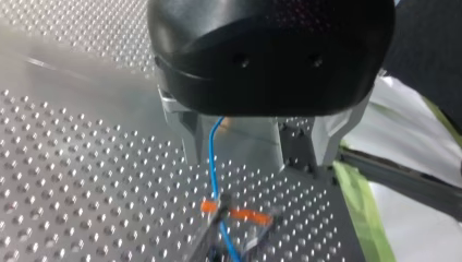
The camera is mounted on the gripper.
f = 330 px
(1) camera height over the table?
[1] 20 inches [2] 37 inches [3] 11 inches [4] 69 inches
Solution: 3
